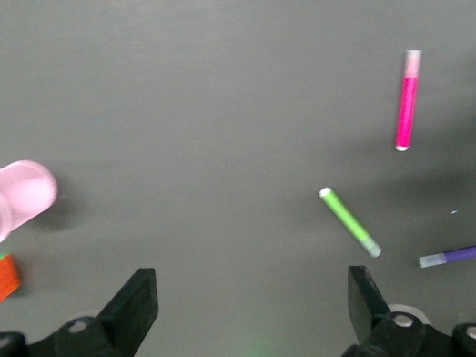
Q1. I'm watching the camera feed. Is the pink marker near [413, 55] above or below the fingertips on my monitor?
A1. Above.

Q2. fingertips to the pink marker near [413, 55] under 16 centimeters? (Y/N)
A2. N.

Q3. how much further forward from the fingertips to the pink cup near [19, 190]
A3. About 0.294 meters.

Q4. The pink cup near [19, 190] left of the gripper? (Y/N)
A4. Y.

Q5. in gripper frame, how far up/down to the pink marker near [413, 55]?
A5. 0.169 meters up.

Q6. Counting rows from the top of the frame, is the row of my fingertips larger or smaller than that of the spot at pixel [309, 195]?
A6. Larger.

